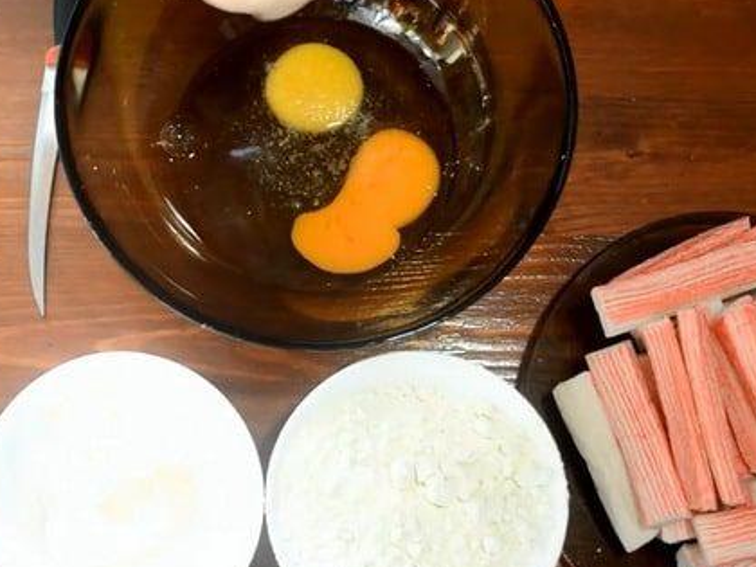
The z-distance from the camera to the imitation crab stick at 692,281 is twenty-nine inches.
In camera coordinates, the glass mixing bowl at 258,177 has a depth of thirty-one inches.
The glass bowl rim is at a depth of twenty-eight inches.
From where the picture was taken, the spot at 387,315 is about twenty-eight inches away.
